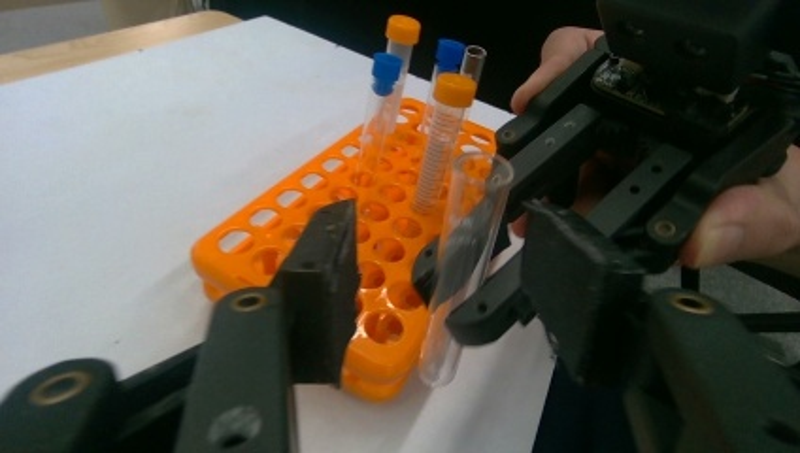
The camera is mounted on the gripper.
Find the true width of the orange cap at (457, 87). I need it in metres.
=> I'd put it at 0.020 m.
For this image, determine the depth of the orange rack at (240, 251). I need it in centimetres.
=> I'd estimate 20.9 cm.
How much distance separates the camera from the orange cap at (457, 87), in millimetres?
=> Somewhere near 204 mm.
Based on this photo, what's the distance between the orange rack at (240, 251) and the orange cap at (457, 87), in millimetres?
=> Around 138 mm.
